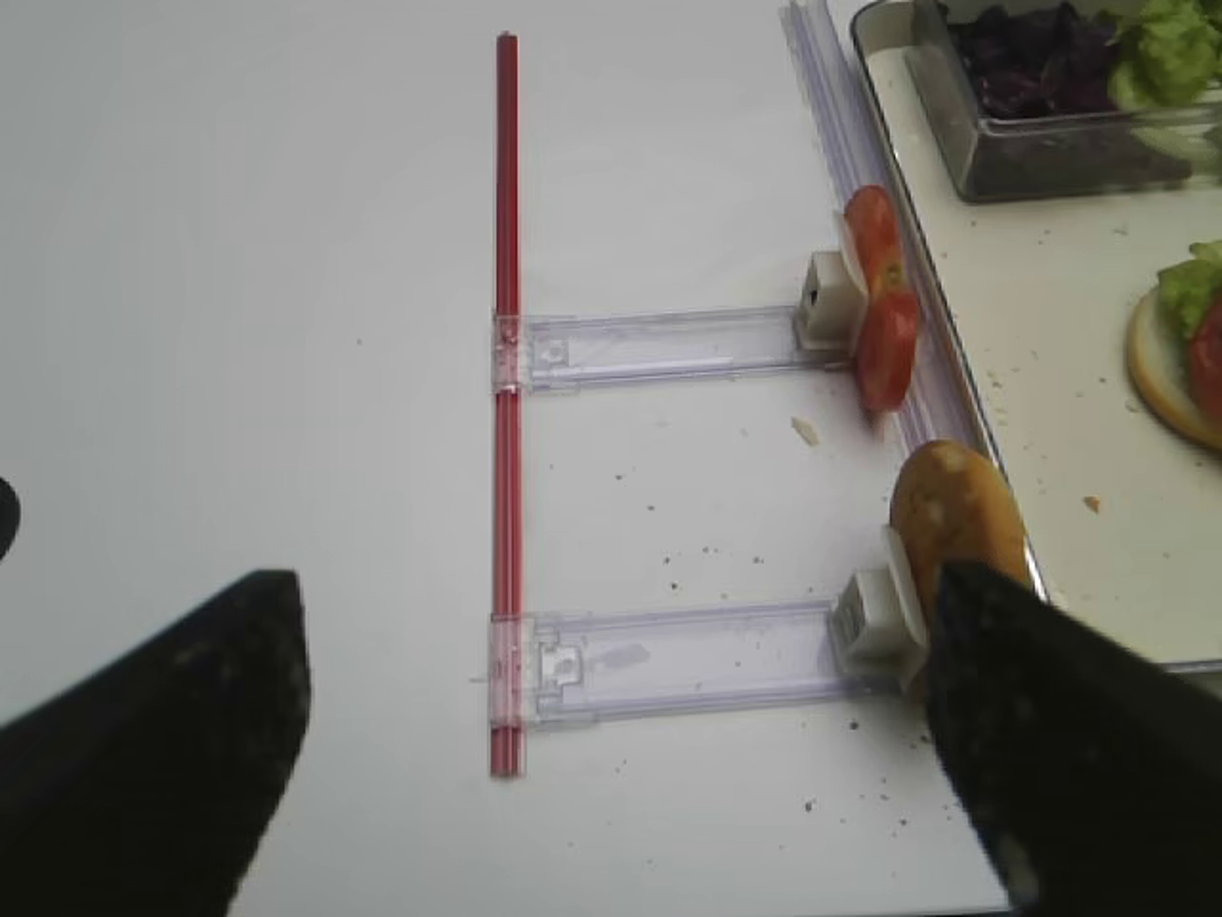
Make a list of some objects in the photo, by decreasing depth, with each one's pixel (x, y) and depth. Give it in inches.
- purple lettuce: [1039, 63], 18.6 in
- green lettuce: [1173, 48], 18.5 in
- clear plastic container: [986, 157], 16.9 in
- clear plastic strip: [535, 354], 16.1 in
- bread bun: [1154, 356], 15.0 in
- green lettuce: [1188, 289], 14.9 in
- tomato slice: [871, 218], 14.5 in
- white tray: [1123, 514], 14.0 in
- tomato slice: [886, 342], 13.7 in
- clear plastic strip: [556, 671], 13.1 in
- bread bun: [949, 501], 10.8 in

